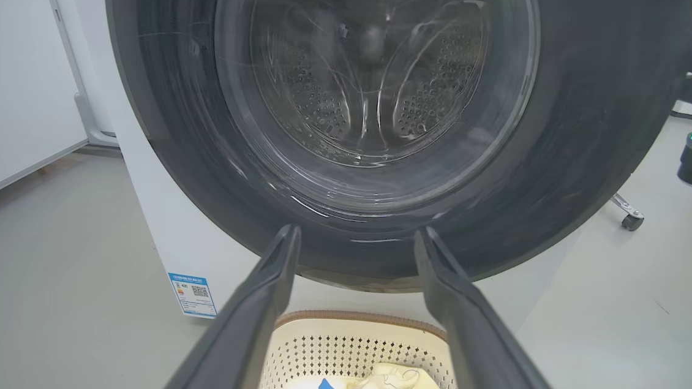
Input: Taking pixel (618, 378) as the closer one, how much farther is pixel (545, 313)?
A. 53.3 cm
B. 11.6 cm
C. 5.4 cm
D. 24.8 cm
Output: B
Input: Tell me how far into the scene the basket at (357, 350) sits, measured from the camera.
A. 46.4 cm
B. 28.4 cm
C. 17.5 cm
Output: A
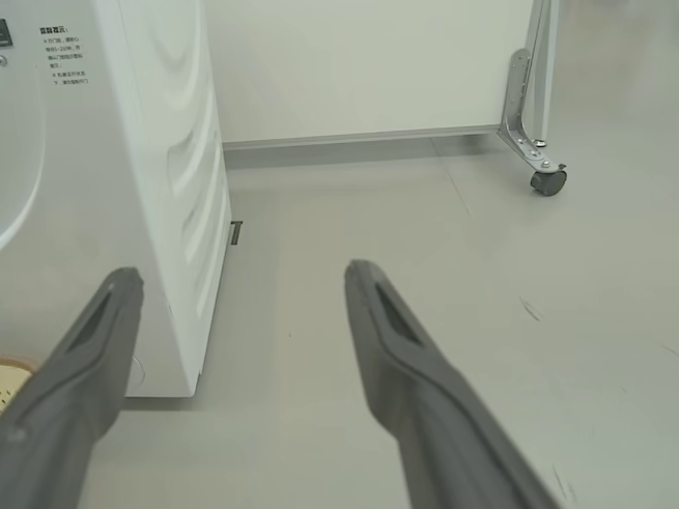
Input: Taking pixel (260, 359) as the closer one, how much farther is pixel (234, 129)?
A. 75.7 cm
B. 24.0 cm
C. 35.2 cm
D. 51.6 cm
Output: C
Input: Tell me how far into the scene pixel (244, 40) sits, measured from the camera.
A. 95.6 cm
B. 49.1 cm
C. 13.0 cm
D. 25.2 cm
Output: A
